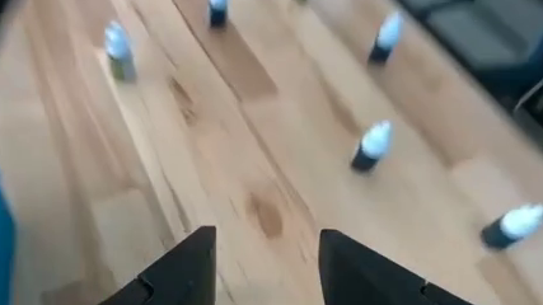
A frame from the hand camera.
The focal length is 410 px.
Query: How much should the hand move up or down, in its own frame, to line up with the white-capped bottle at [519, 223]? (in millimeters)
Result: It's 63 mm down in the gripper's frame.
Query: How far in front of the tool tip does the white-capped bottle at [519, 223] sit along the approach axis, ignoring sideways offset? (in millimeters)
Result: About 145 mm along the axis.
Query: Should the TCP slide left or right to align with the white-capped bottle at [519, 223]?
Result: Right, no doubt.
